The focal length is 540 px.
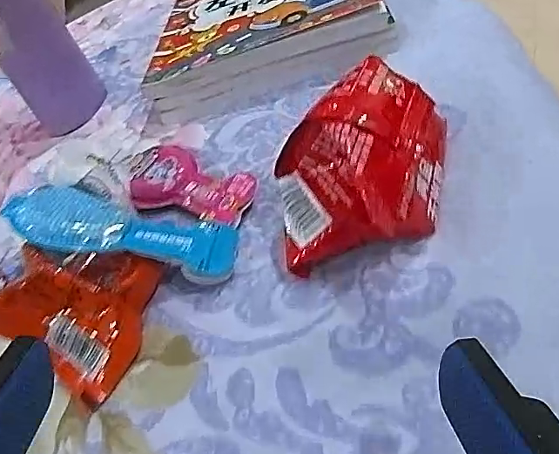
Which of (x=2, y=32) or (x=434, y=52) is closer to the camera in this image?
(x=434, y=52)

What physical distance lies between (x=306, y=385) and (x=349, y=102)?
0.331ft

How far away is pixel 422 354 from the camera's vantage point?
0.532 ft

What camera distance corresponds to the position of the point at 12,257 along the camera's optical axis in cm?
30.6

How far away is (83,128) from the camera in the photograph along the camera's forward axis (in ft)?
1.258

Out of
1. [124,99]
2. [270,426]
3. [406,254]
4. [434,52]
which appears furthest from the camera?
[124,99]

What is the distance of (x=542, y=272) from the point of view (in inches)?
6.32

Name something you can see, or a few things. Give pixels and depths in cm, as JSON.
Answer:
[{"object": "blue wrapper", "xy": [126, 231], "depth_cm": 22.3}, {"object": "pink wrapper", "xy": [188, 189], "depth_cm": 27.0}, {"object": "orange wrapper", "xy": [75, 309], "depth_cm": 20.5}, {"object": "red bag", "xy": [362, 163], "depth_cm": 17.7}]

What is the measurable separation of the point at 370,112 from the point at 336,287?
64mm

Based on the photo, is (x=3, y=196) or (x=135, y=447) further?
(x=3, y=196)

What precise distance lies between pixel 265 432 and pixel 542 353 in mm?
91

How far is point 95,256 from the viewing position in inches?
8.41

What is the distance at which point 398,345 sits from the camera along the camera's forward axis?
0.168m

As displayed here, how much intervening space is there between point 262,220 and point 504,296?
0.385ft

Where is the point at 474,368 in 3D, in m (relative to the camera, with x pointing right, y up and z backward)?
(0.039, -0.028, -0.099)

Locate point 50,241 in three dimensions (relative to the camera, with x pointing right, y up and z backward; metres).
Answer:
(-0.093, -0.007, -0.206)

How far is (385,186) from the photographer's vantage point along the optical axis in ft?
0.580

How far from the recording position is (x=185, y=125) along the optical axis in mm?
323
